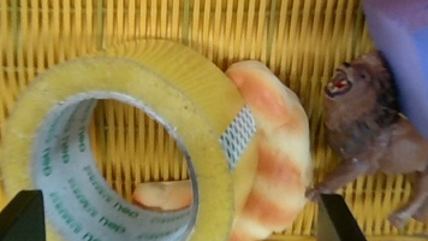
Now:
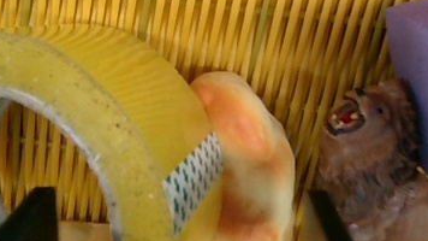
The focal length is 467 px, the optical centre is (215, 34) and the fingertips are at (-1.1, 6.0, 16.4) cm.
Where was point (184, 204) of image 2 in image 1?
[233, 152]
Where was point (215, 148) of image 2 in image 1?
[249, 116]
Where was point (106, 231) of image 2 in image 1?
[177, 184]
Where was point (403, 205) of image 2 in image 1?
[389, 141]
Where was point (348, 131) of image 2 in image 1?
[341, 93]
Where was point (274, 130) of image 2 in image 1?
[290, 98]
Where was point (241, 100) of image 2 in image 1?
[263, 80]
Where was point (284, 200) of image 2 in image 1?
[303, 148]
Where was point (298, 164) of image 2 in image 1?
[312, 121]
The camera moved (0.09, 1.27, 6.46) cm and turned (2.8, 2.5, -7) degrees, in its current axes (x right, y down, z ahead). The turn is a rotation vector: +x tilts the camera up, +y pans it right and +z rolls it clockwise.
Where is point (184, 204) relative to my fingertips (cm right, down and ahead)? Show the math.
Same point in image 1: (233, 152)
Lens distortion: small
Without the rotation = (233, 152) rotated by (-2.8, -2.5, 7) degrees = (197, 177)
Disparity in y = 177 - 204 = -27 px
Pixels from centre = 177 - 34 = 143 px
Depth = (focal length * move down - pixels from centre * move ahead) / disparity = (467 * 1.27 - 143 * 6.46) / (-27) = (593.09 - 923.78) / (-27) = -330.69 / (-27) = 12.2 cm
Right of the camera = (x - centre x) * depth / focal length = (184 - 215) * 12.2 / 467 = -0.8 cm
Down from the camera = (y - centre y) * depth / focal length = (204 - 34) * 12.2 / 467 = 4.4 cm
Offset = (right, down, depth) - fingertips = (-0.8, 4.4, 12.2) - (-1.1, 6.0, 16.4) = (0.3, -1.6, -4.2) cm
Between the fingers? no
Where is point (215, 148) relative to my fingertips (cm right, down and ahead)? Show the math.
Same point in image 1: (249, 116)
Lens distortion: small
Without the rotation = (249, 116) rotated by (-2.8, -2.5, 7) degrees = (217, 142)
Disparity in y = 142 - 148 = -6 px, too small to triangulate
Estimated depth ~ 15.8 cm
Right of the camera = (x - centre x) * depth / focal length = (215 - 215) * 15.8 / 467 = 0.0 cm
Down from the camera = (y - centre y) * depth / focal length = (148 - 34) * 15.8 / 467 = 3.9 cm
Offset = (right, down, depth) - fingertips = (0.0, 3.9, 15.8) - (-1.1, 6.0, 16.4) = (1.1, -2.1, -0.6) cm
Between the fingers? no
